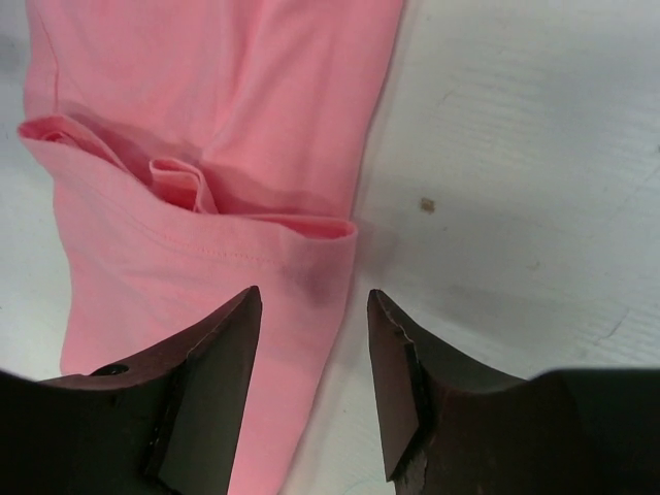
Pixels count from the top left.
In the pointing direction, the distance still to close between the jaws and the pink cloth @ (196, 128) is 8.4cm.
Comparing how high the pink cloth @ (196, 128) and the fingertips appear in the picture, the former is higher.
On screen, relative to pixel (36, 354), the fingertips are higher.
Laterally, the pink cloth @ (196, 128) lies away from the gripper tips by 5.8cm to the left.
